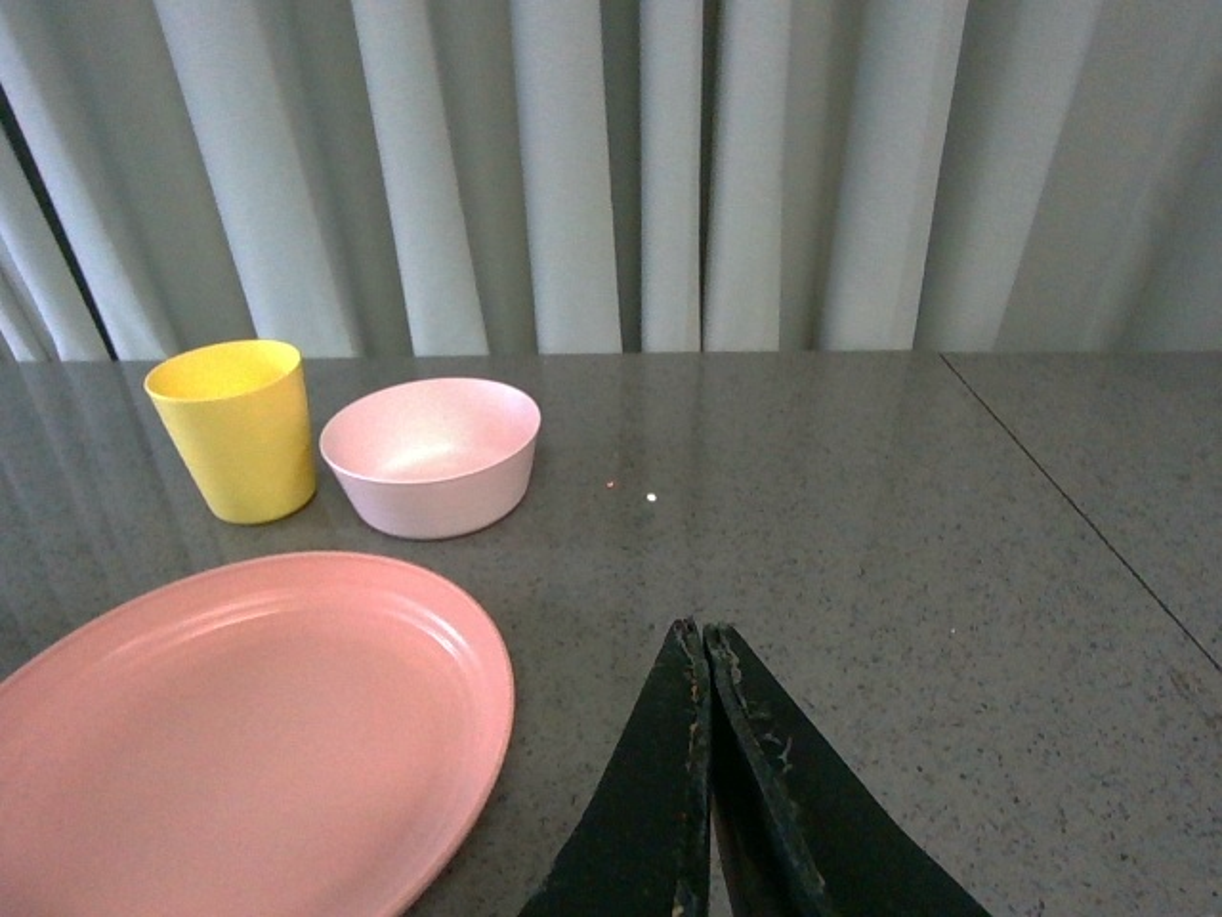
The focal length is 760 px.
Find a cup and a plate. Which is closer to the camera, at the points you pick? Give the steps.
Cup: pixel (226, 400), depth ≈ 36.9 cm
Plate: pixel (273, 736), depth ≈ 29.2 cm
Comparison: 29.2 < 36.9
Answer: plate
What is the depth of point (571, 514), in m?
0.427
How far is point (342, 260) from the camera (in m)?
0.599
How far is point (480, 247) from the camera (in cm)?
59.0
